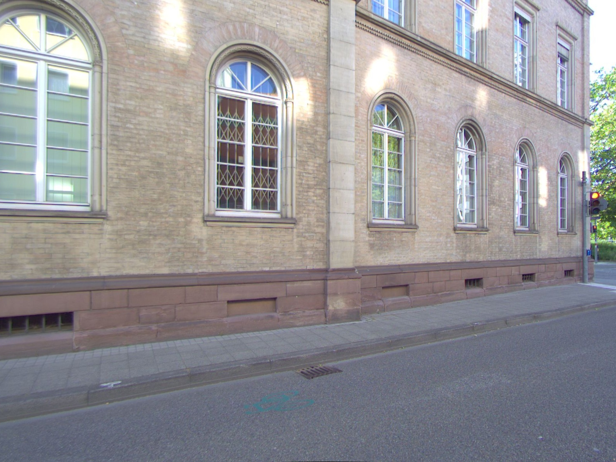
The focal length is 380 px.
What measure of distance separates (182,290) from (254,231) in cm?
145

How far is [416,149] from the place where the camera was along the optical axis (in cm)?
877

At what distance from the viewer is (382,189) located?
8.41m

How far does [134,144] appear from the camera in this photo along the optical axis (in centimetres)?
566

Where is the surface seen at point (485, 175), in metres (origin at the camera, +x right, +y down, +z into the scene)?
(5.02, -1.51, 10.44)

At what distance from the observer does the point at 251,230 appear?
642 centimetres

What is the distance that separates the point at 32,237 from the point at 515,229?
11.7 metres

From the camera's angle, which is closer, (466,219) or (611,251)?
(466,219)

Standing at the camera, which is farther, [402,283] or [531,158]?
[531,158]

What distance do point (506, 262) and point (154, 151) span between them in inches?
383

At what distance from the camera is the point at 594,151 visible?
26.5m

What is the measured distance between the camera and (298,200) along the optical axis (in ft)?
22.1

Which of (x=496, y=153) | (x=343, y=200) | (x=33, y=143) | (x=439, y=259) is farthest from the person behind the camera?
(x=496, y=153)

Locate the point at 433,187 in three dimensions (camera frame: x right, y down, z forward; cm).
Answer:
(306, -102, 905)

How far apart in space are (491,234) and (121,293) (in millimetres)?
9361

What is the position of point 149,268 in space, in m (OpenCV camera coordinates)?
(-2.32, 0.52, 5.71)

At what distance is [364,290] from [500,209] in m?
5.79

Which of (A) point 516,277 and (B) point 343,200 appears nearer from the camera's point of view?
(B) point 343,200

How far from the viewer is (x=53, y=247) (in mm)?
5284

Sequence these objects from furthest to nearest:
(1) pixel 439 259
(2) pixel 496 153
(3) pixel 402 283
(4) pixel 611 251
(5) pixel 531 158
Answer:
(4) pixel 611 251 → (5) pixel 531 158 → (2) pixel 496 153 → (1) pixel 439 259 → (3) pixel 402 283

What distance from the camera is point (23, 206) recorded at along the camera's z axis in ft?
17.5

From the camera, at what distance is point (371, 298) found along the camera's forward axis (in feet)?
25.5

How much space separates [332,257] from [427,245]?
3151mm
